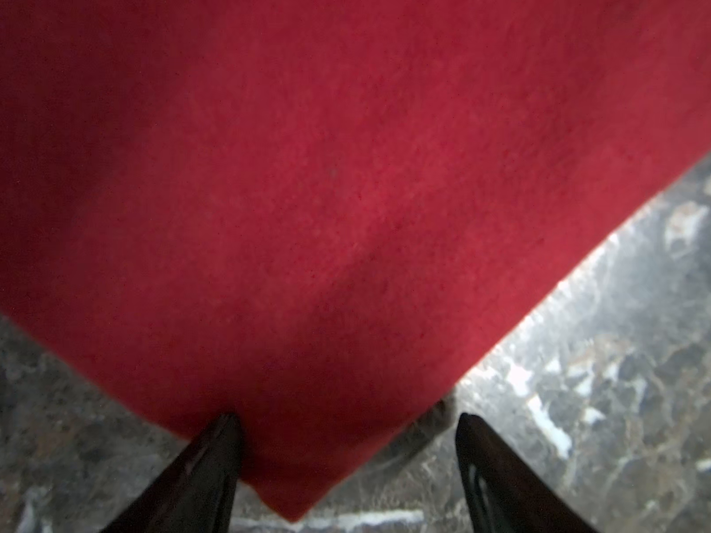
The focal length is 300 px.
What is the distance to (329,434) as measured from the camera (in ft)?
0.321

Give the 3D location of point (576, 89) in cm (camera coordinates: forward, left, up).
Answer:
(8.2, -6.0, 4.5)

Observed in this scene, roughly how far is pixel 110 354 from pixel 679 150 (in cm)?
17.6

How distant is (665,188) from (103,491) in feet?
0.658

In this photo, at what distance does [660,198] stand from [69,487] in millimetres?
208

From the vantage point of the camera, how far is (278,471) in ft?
0.325

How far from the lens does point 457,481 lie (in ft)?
0.350

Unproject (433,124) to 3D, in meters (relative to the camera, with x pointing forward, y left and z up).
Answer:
(0.082, -0.022, 0.037)

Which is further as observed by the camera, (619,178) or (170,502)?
(619,178)

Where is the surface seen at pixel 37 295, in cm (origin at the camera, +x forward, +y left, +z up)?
(8.4, 9.2, -0.8)

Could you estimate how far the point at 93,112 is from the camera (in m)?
0.077

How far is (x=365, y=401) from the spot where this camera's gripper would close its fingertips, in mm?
10

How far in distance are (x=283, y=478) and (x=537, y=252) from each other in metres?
0.105

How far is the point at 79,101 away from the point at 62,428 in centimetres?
9.5

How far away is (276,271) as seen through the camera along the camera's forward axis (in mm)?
88

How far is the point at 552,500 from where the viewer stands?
0.064 meters

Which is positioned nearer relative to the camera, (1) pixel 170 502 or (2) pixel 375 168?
(1) pixel 170 502

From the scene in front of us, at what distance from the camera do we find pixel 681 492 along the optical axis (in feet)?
0.366

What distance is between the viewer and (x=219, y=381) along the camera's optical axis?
0.304 ft

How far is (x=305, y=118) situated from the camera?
0.081 m

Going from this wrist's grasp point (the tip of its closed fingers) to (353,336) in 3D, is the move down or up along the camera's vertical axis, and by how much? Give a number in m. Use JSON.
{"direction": "up", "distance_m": 0.029}

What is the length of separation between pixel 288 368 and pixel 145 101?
0.081 metres

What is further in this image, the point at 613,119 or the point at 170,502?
the point at 613,119

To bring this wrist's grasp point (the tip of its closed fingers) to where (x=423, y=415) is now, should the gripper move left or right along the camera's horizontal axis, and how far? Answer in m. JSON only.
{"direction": "right", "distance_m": 0.025}

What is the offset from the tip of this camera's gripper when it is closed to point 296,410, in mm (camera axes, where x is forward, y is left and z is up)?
(-1, 17, 6)
